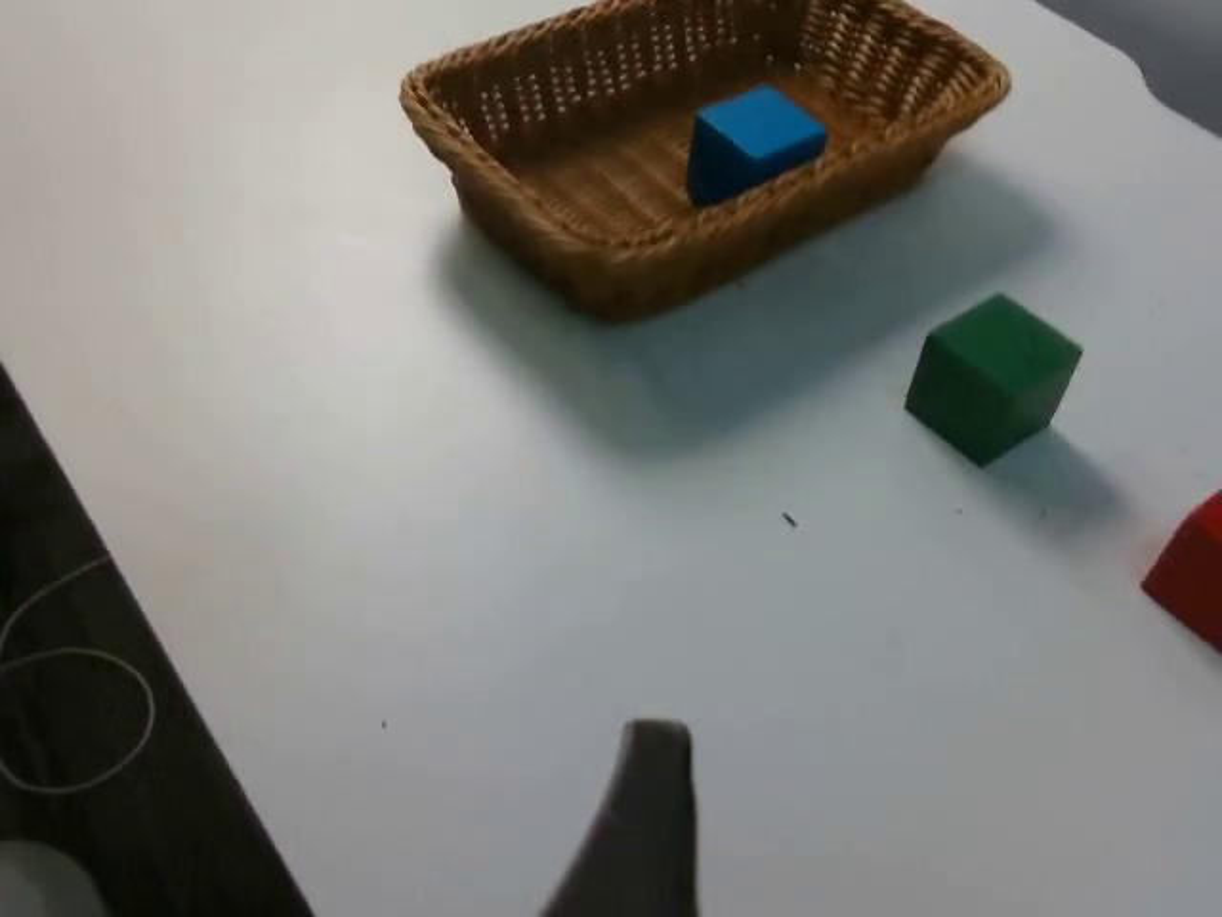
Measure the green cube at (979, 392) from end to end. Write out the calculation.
Real span ≈ 6.8 cm
Endpoints: (946, 441), (1034, 314)
Apparent span = √((1034 - 946)² + (441 - 314)²) = 155 px
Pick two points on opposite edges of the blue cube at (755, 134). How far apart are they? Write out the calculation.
Real span ≈ 6.5 cm
Endpoints: (690, 165), (806, 111)
Apparent span = √((806 - 690)² + (165 - 111)²) = 128 px
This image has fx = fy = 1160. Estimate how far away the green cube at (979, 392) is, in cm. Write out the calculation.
Distance = focal length · real span / apparent span = 1160 · 6.8 / 155 = 50.9 cm
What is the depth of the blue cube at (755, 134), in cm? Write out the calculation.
Distance = focal length · real span / apparent span = 1160 · 6.5 / 128 = 58.9 cm
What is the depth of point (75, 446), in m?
0.525
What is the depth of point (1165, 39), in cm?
79.7
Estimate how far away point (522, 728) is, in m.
0.444
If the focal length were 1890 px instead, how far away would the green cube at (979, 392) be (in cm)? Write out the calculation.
Distance = focal length · real span / apparent span = 1890 · 6.8 / 155 = 82.9 cm
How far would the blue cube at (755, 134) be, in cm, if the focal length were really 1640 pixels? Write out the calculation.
Distance = focal length · real span / apparent span = 1640 · 6.5 / 128 = 83.3 cm
